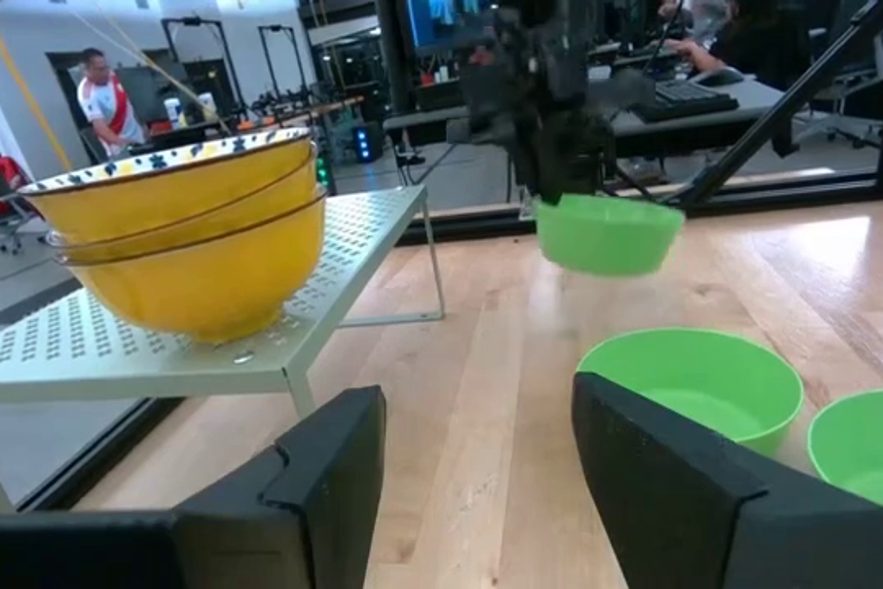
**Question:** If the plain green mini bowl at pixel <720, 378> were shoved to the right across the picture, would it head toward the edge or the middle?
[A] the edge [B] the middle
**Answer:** [A]

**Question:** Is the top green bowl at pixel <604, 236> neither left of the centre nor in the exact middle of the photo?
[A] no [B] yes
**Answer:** [B]

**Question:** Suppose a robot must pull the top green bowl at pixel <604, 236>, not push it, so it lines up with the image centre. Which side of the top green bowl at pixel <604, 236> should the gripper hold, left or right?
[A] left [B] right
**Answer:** [A]

